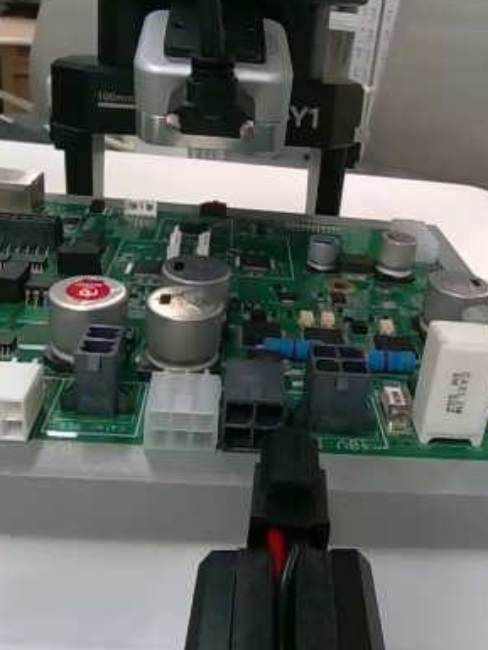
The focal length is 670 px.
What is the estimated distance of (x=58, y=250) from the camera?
203mm

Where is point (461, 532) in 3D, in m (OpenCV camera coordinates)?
(0.041, 0.039, 0.126)

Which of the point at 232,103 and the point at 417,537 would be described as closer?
the point at 417,537

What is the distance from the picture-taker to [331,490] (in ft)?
0.401

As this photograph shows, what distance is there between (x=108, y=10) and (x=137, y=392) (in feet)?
0.518

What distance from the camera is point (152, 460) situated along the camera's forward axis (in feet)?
0.430

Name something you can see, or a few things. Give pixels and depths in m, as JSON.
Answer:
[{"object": "white block", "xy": [456, 375], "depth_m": 0.129}, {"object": "black connector", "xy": [260, 395], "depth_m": 0.137}]

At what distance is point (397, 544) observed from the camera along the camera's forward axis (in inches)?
5.04

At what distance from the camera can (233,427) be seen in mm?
136

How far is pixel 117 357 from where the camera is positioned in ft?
0.466

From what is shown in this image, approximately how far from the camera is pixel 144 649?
0.150 meters

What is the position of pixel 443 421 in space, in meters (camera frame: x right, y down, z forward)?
(0.040, 0.019, 0.133)

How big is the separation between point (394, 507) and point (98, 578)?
6.5 cm

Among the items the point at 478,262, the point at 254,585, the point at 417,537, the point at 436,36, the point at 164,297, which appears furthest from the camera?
the point at 436,36

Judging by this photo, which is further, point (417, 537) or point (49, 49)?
point (49, 49)

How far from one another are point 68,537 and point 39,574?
0.017 metres

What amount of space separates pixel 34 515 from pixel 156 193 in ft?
1.963

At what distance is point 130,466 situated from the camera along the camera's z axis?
130mm
